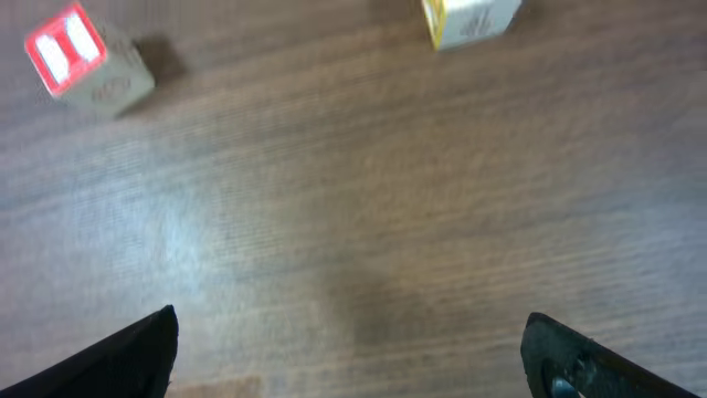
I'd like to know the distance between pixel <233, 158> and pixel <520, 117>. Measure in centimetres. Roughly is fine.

roughly 13 cm

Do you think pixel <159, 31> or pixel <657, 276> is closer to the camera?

pixel <657, 276>

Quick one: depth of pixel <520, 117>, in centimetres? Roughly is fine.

roughly 15 cm

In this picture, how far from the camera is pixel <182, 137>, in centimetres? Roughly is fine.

roughly 17 cm

